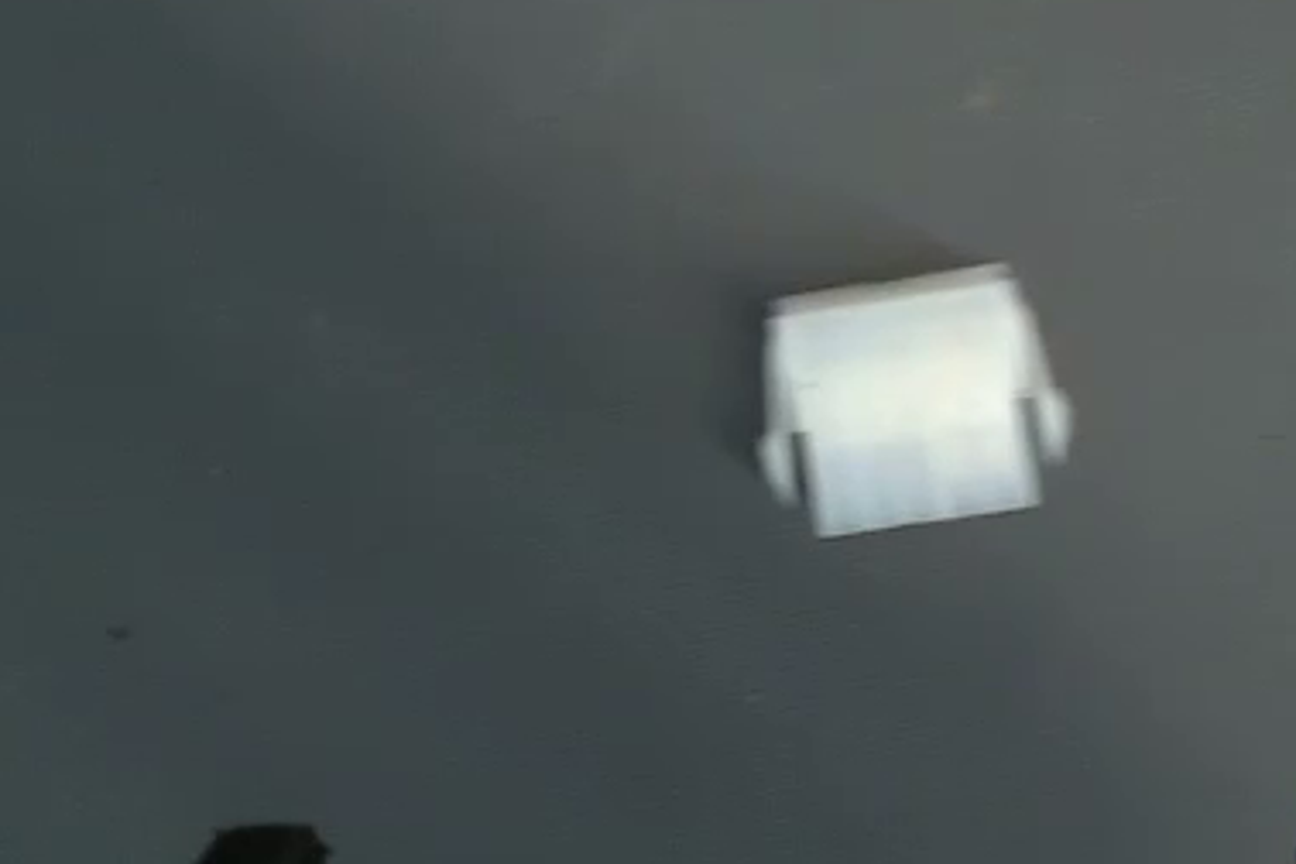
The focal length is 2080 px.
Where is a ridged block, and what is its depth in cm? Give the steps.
Position in the image: (906, 406)
Edge pixels: (761, 426), (1052, 379)
Apparent span = sqrt((1052 - 761)^2 + (426 - 379)^2) = 295 px
Actual span ≈ 3.0 cm
Distance = focal length * actual span / apparent span = 2080 * 3.0 / 295 = 21.2 cm
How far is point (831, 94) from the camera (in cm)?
20.9
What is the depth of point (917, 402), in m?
0.205
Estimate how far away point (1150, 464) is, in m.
0.218
